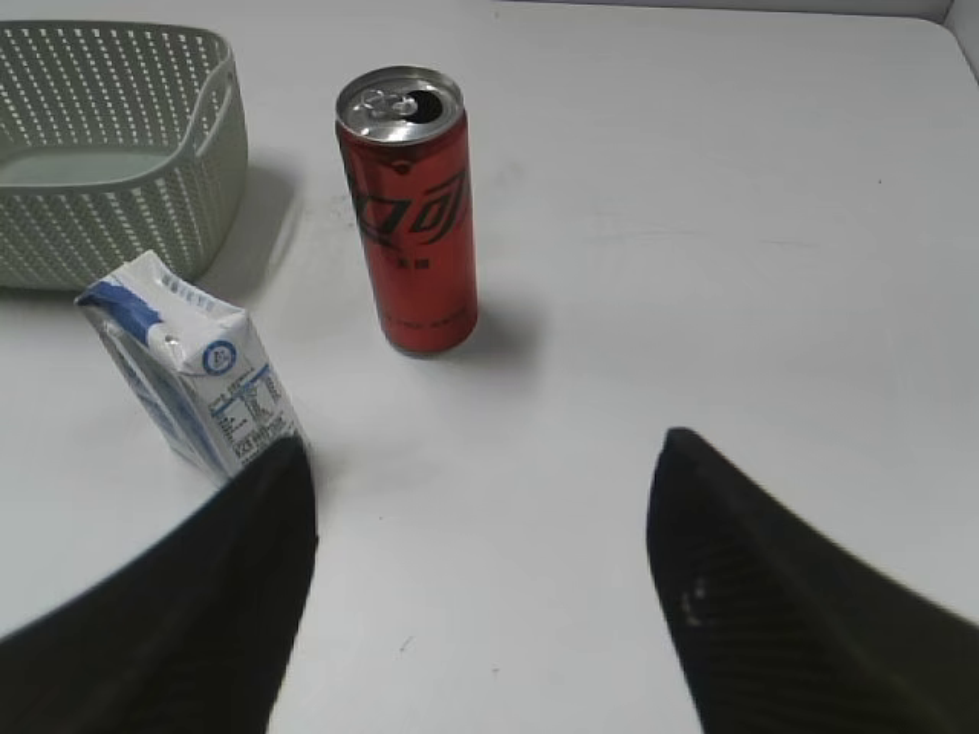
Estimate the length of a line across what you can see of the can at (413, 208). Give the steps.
Actual span ≈ 5.0 cm
Endpoints: (359, 221), (469, 196)
Apparent span = √((469 - 359)² + (221 - 196)²) = 113 px
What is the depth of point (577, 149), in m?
0.506
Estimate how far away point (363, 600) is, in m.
0.318
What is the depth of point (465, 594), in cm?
31.8
